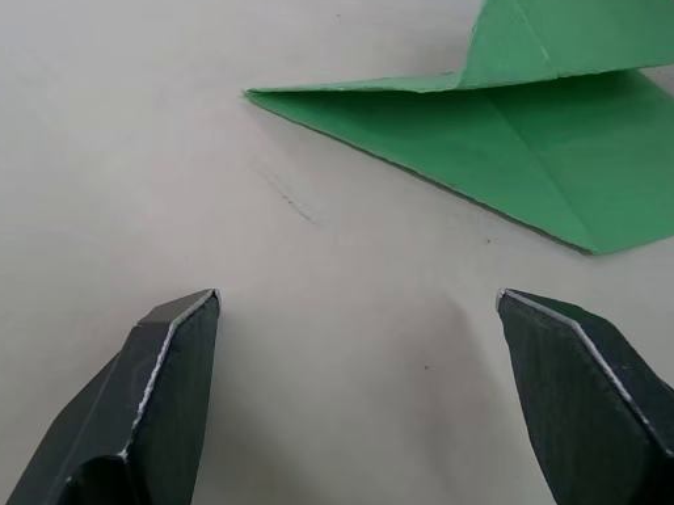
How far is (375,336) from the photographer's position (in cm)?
11.1

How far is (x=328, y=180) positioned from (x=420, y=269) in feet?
0.10

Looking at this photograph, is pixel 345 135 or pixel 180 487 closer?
pixel 180 487

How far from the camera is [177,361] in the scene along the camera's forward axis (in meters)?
0.07

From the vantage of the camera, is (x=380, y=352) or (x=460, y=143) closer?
(x=380, y=352)

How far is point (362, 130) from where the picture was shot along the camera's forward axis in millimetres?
140

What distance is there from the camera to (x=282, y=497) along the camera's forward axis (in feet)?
0.29

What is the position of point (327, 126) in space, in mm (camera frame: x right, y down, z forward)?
(-3, -33, 138)

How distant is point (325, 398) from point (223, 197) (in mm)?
52

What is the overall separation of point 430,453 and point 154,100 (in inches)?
4.27

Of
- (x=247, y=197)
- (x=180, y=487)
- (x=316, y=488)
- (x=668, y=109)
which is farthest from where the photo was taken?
(x=668, y=109)

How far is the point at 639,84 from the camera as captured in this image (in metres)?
0.19

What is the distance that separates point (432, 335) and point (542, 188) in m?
0.06

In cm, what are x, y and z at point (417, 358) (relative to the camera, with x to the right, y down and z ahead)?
(1.7, 2.3, 11.0)

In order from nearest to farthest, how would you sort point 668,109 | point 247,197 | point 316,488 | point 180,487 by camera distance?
point 180,487 < point 316,488 < point 247,197 < point 668,109

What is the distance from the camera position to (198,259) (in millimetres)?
111

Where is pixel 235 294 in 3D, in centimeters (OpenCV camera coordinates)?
(-2.2, 0.9, 10.9)

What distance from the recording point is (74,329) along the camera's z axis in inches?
3.82

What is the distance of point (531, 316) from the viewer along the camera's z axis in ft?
0.28

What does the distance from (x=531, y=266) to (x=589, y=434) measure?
0.232 ft

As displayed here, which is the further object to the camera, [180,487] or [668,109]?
[668,109]

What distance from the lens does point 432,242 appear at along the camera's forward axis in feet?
0.42
